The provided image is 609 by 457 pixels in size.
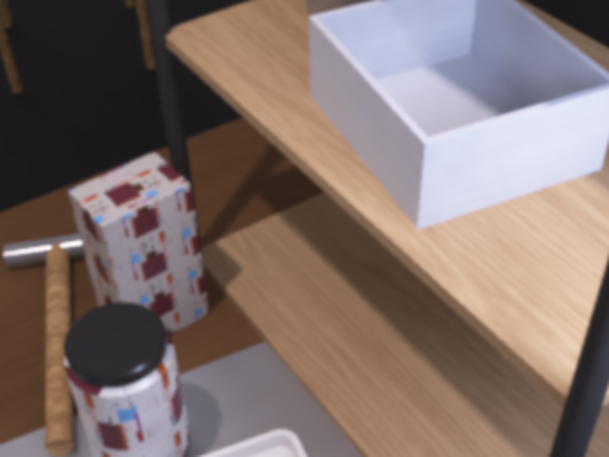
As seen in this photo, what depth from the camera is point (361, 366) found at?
0.85 m

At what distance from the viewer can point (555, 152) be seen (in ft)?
2.00

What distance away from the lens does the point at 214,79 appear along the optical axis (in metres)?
0.74

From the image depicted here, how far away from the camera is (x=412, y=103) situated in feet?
2.30

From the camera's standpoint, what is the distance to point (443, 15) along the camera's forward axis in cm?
71.6

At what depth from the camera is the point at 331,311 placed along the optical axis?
2.981 feet

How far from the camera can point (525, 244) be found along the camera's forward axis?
0.59 meters

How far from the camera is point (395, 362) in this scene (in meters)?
0.86
